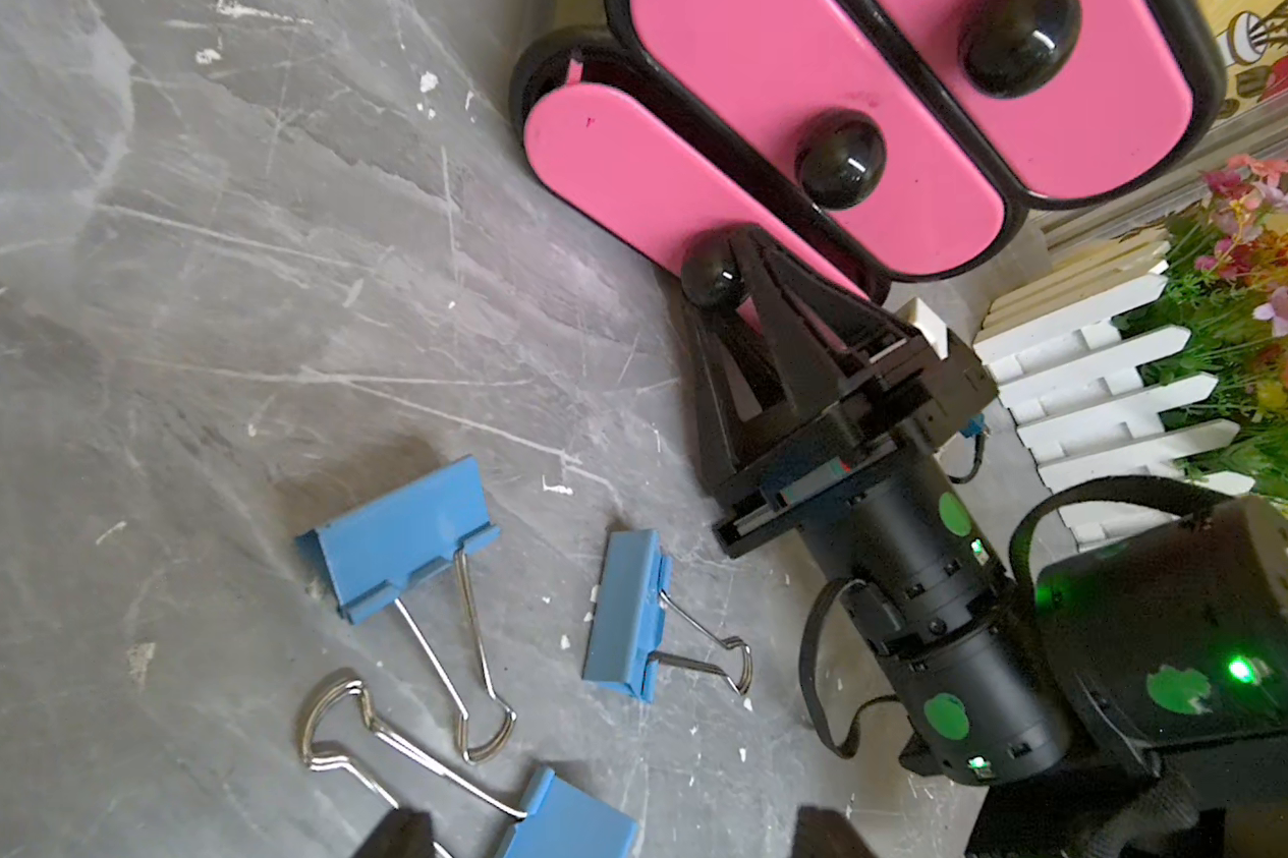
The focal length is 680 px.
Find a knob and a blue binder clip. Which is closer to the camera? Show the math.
Knob: at (1021, 32), depth ≈ 18.6 cm
Blue binder clip: at (634, 583), depth ≈ 23.6 cm
Compare the depths: 18.6 < 23.6
Closer: knob
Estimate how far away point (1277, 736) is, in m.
0.18
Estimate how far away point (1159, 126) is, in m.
0.23
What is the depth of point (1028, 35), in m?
0.18
